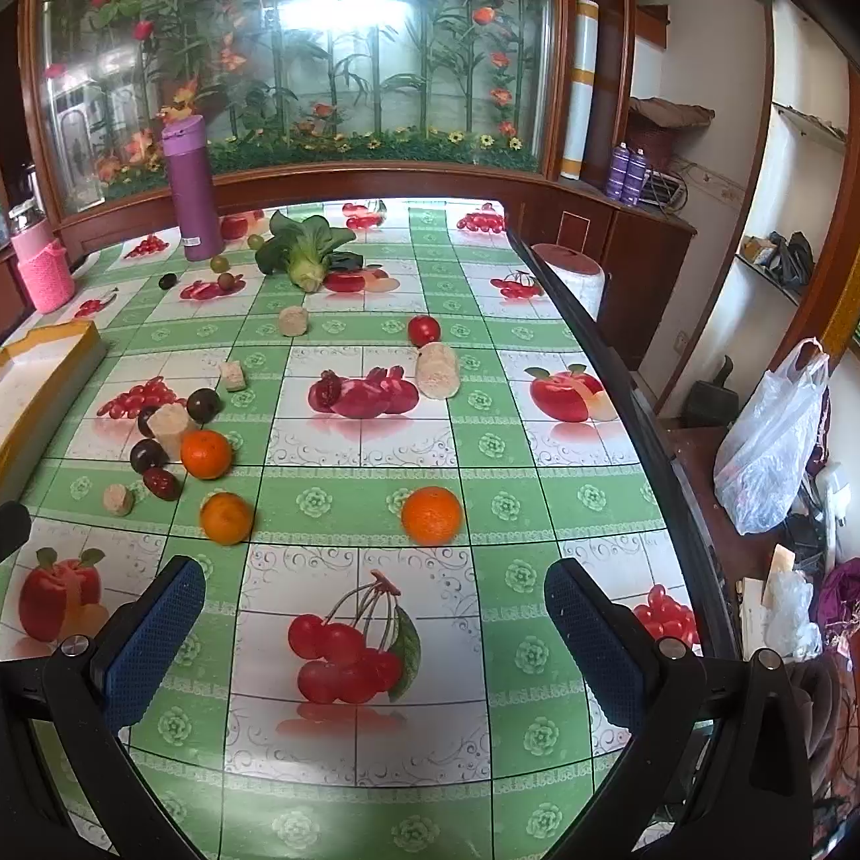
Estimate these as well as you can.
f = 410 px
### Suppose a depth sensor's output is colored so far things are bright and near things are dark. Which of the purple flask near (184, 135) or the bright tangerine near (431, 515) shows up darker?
the bright tangerine

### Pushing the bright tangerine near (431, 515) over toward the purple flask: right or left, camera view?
left

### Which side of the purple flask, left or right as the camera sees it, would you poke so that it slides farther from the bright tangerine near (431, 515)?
right

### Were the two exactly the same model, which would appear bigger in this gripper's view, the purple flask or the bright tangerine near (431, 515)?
the bright tangerine

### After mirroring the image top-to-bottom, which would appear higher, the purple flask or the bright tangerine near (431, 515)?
the bright tangerine

